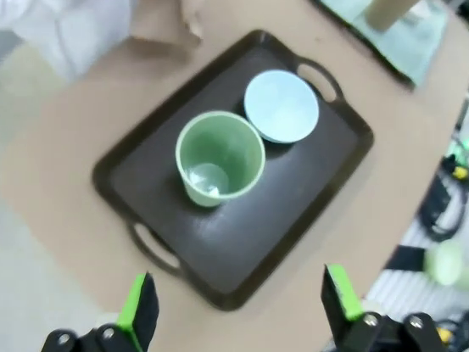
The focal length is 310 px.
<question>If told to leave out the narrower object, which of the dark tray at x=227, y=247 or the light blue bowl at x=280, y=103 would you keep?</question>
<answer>The dark tray.</answer>
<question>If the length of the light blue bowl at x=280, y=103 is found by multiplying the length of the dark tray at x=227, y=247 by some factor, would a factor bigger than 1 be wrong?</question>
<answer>Yes.</answer>
